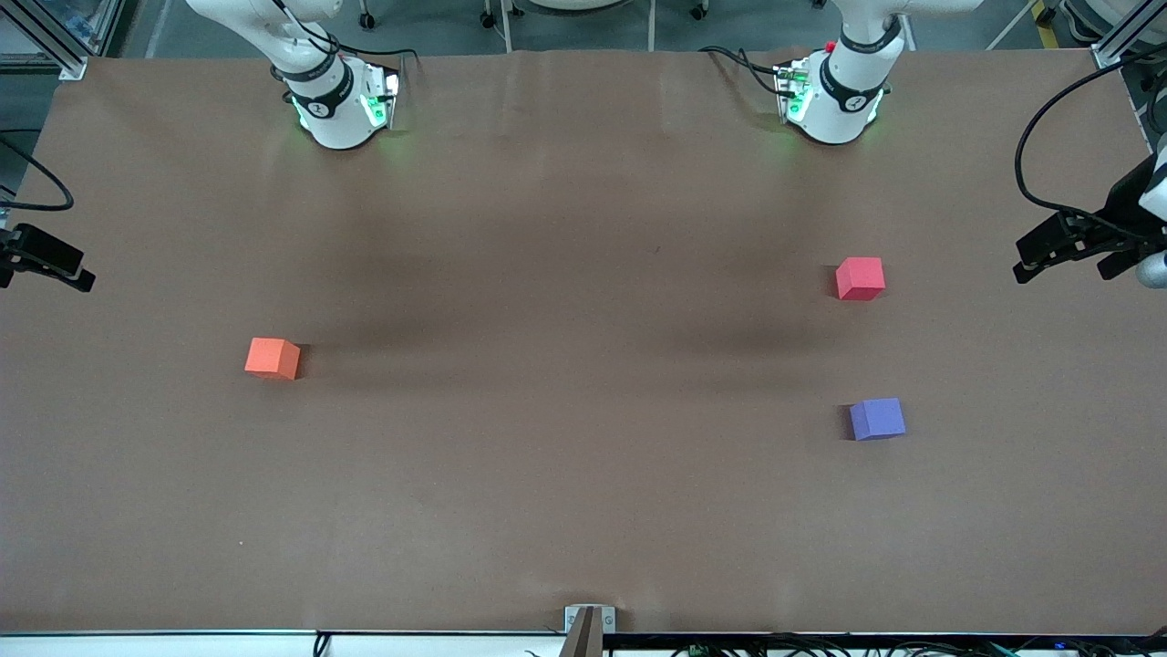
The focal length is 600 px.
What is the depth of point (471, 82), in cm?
135.0
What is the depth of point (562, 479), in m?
1.042
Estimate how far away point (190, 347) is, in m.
1.138
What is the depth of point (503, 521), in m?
1.019
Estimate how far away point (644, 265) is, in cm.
118.4
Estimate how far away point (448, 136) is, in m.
1.304
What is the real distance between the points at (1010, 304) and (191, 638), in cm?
155.6
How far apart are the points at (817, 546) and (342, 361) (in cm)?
90.1
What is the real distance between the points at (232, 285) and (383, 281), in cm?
29.5
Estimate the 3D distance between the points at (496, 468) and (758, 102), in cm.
95.4
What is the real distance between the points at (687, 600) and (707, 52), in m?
1.146
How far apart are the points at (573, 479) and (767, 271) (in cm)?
54.5
